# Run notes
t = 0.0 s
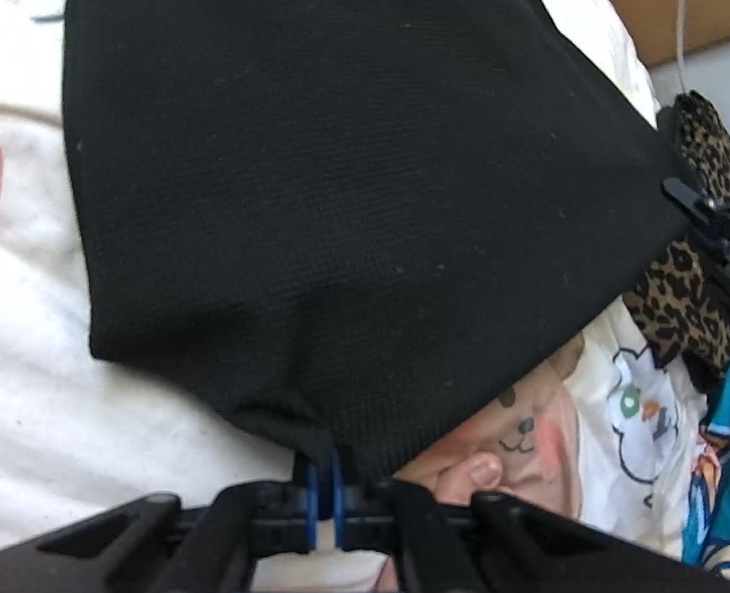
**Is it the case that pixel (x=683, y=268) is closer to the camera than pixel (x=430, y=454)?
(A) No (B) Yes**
(A)

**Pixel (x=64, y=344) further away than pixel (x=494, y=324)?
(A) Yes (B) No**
(B)

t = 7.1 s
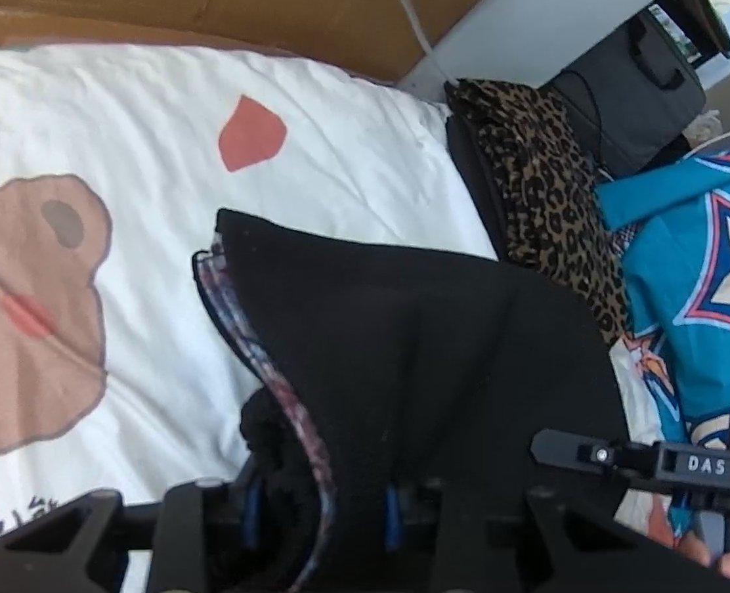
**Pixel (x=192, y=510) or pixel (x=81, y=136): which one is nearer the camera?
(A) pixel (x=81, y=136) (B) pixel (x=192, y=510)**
(B)

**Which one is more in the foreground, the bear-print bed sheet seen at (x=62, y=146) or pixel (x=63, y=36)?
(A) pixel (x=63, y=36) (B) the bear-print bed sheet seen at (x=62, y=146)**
(B)

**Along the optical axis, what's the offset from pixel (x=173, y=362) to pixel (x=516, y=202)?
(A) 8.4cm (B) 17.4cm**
(B)

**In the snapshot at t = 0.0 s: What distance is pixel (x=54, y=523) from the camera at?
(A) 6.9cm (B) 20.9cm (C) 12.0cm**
(C)

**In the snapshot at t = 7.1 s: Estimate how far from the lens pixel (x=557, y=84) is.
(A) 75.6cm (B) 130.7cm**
(A)

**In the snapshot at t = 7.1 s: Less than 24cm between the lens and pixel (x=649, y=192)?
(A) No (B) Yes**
(A)

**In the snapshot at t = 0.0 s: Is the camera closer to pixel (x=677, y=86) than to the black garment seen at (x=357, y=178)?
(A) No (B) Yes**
(A)

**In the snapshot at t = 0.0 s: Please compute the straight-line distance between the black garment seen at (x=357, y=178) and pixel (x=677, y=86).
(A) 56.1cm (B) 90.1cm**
(A)

